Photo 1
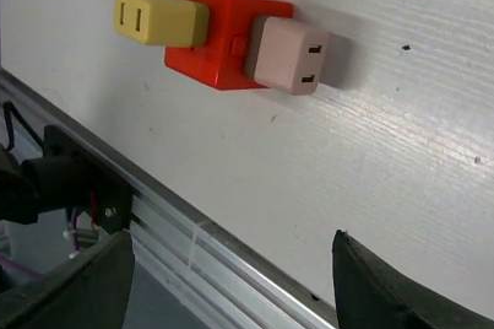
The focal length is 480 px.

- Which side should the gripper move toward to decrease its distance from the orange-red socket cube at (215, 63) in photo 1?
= left
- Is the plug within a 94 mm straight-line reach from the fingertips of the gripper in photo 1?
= no
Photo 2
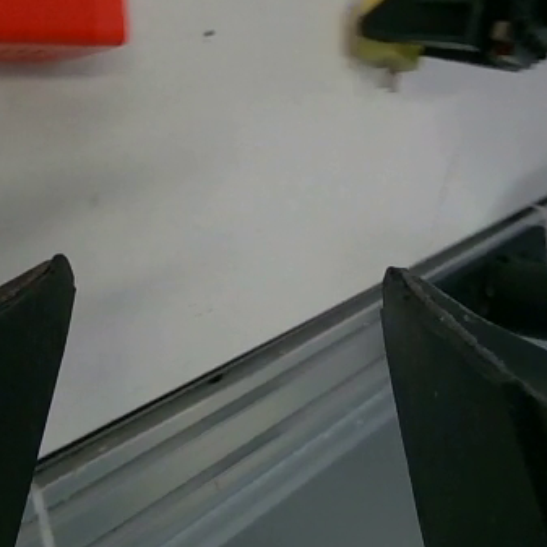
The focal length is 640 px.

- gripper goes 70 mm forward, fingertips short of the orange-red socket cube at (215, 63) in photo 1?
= yes
